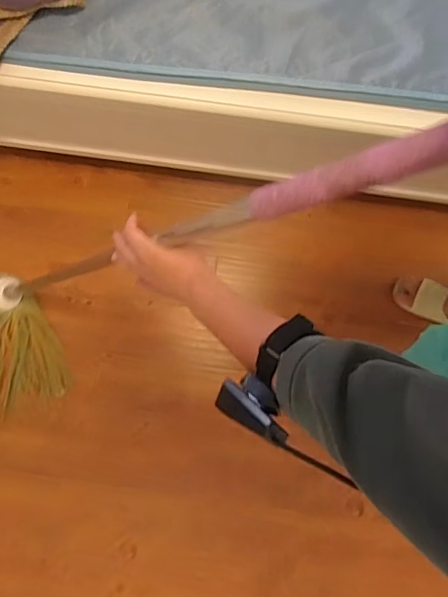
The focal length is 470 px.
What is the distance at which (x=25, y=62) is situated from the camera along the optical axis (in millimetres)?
815

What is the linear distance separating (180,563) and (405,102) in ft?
3.67

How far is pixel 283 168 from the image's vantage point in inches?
46.55

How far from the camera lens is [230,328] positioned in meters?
0.51

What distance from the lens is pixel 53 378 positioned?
123.3cm

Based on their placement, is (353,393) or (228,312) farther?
(228,312)

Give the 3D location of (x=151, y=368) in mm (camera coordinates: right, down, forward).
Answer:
(-193, 156, 1282)

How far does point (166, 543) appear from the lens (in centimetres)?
123.8

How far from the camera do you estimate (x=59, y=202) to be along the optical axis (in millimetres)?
1262

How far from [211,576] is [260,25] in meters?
1.21

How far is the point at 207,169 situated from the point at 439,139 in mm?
1008

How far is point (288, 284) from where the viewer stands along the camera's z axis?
4.441 ft

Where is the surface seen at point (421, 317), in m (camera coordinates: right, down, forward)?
(0.520, 0.024, 1.340)

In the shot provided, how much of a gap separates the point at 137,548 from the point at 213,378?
1.321 feet

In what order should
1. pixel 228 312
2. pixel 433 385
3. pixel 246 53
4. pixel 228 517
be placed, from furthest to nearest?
pixel 228 517, pixel 246 53, pixel 228 312, pixel 433 385

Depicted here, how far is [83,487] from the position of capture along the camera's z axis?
122.8 cm

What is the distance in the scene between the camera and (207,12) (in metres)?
0.85

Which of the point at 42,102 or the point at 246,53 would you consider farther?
the point at 42,102

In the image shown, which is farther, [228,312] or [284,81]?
[284,81]

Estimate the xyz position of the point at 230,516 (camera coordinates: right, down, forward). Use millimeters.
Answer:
(6, 479, 1264)

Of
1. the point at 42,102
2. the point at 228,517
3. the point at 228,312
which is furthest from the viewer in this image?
the point at 228,517

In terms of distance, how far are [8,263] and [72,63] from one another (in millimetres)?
632

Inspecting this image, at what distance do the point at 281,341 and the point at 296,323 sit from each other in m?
0.02
